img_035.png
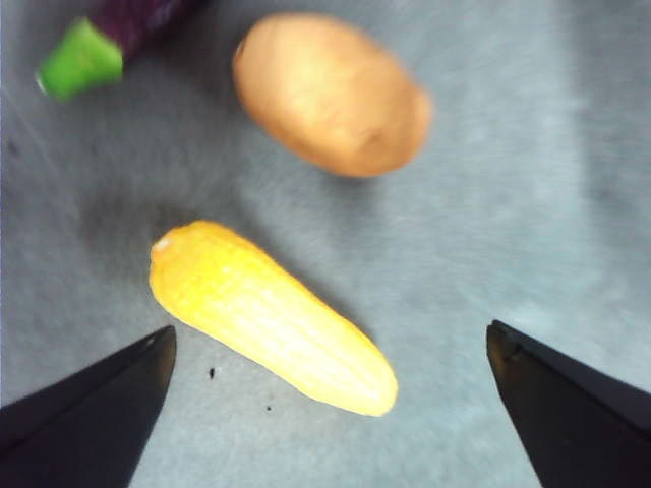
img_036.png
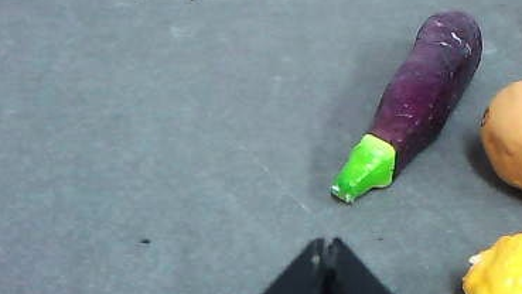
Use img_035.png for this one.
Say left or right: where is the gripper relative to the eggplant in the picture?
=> right
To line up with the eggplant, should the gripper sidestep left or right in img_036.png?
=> right
